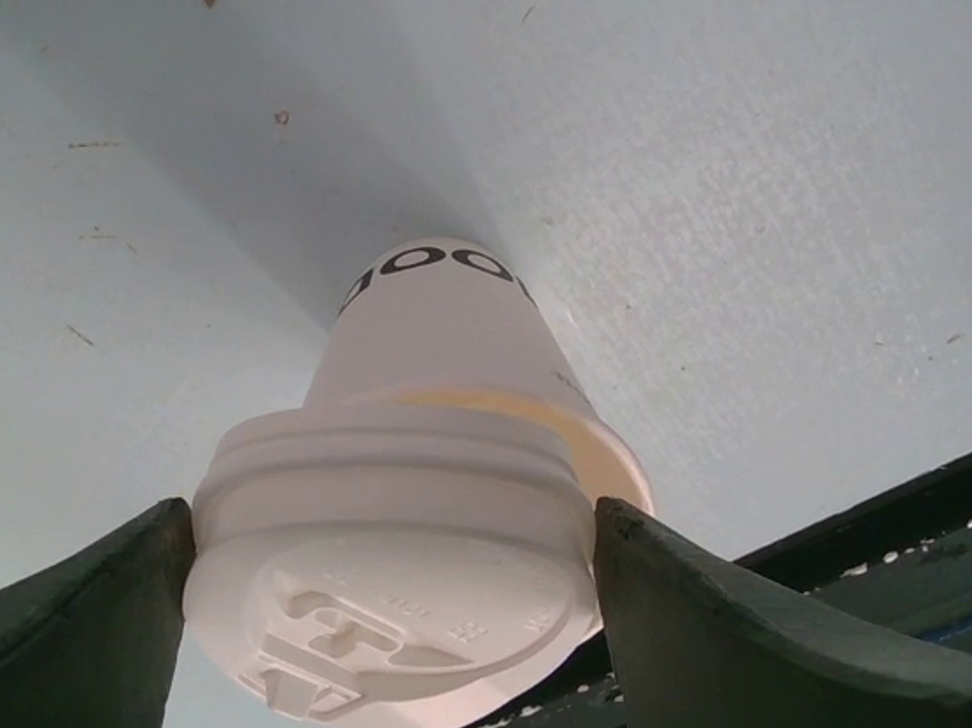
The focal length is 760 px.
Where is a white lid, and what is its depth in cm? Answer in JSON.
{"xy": [389, 604], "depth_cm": 12.9}
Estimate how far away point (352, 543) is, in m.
0.12
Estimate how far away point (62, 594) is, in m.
0.09
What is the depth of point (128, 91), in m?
0.22
